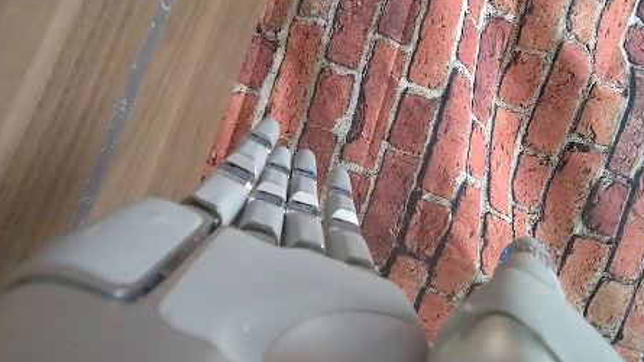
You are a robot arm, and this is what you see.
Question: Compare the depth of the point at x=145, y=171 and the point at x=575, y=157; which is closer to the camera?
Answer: the point at x=145, y=171

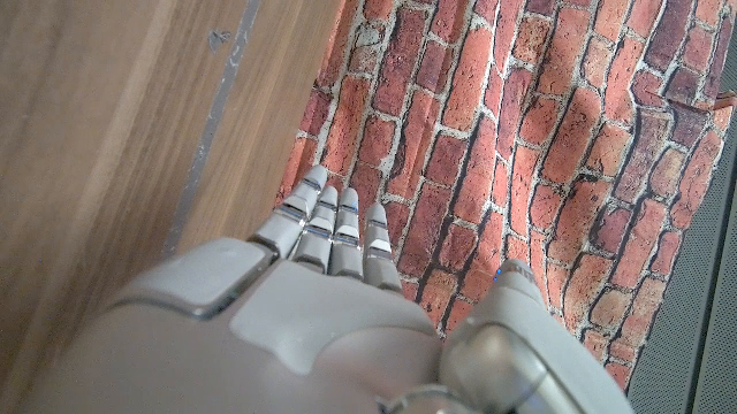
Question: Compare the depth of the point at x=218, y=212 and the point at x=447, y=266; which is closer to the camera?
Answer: the point at x=218, y=212

